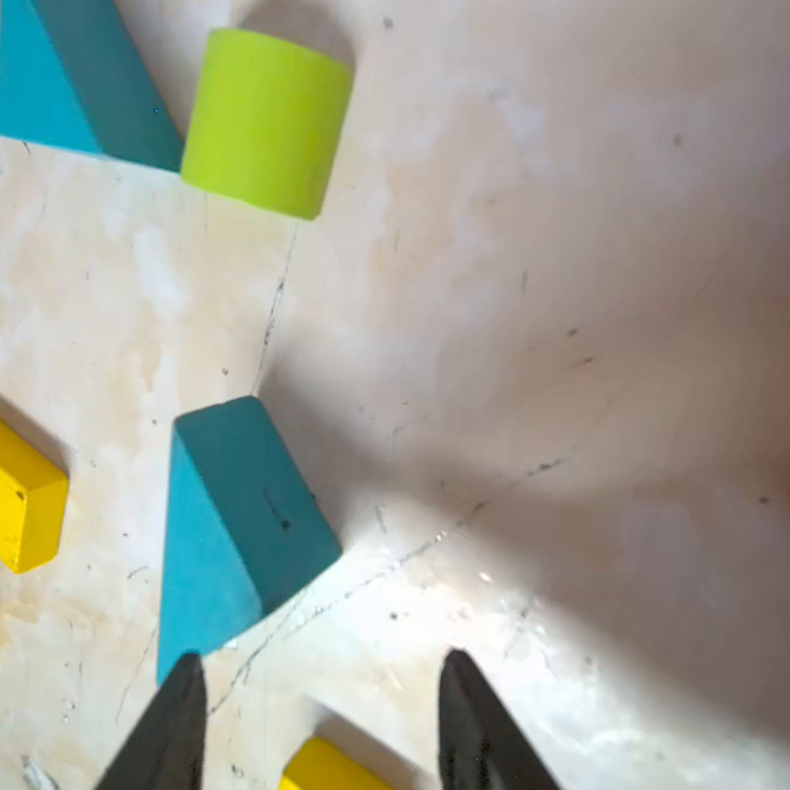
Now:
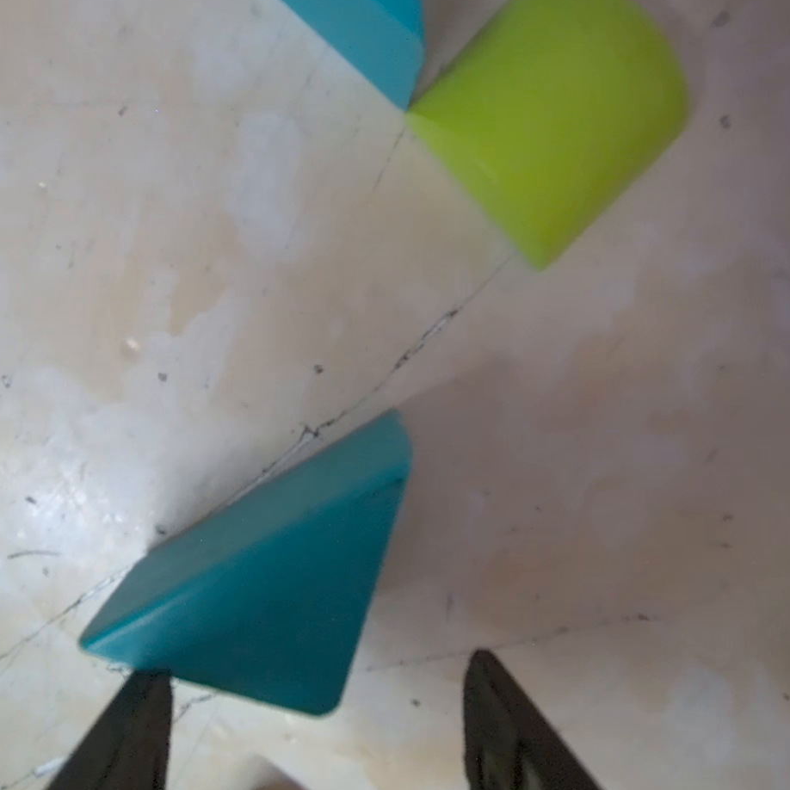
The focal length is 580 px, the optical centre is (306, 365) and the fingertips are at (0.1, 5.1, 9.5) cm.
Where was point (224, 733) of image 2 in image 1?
[278, 680]
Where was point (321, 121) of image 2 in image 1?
[166, 214]
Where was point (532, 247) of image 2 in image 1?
[299, 211]
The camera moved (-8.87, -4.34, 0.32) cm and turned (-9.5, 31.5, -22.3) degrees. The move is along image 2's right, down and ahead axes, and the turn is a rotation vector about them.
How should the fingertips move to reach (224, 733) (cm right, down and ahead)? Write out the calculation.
Match in image 1: (278, 680)
Lens distortion: small
Corrected for the turn = (278, 680) rotated by (9.5, -31.5, 22.3) degrees = (-198, 520)
Disparity in x = -198 - 224 = -422 px
Pixels from centre = -198 - 306 = -504 px
Depth = (focal length * move right - pixels from centre * move ahead) / disparity = (580 * (-8.87) - (-504) * 0.32) / (-422) = (-5144.6 - (-161.28)) / (-422) = -4983.32 / (-422) = 11.8 cm
Right of the camera ≈ -1.7 cm
Down from the camera ≈ 7.0 cm
Offset = (right, down, depth) - fingertips = (-1.7, 7.0, 11.8) - (0.1, 5.1, 9.5) = (-1.8, 1.9, 2.3) cm
Is that point where the fingertips would close? no
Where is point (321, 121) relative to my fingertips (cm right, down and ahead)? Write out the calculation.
Match in image 1: (166, 214)
Lens distortion: small
Corrected for the turn = (166, 214) rotated by (9.5, -31.5, 22.3) degrees = (-159, -108)
Disparity in x = -159 - 321 = -480 px
Pixels from centre = -159 - 306 = -465 px
Depth = (focal length * move right - pixels from centre * move ahead) / disparity = (580 * (-8.87) - (-465) * 0.32) / (-480) = (-5144.6 - (-148.8)) / (-480) = -4995.8 / (-480) = 10.4 cm
Right of the camera ≈ 0.3 cm
Down from the camera ≈ -4.1 cm
Offset = (right, down, depth) - fingertips = (0.3, -4.1, 10.4) - (0.1, 5.1, 9.5) = (0.2, -9.2, 0.9) cm
Is that point where the fingertips would close? no
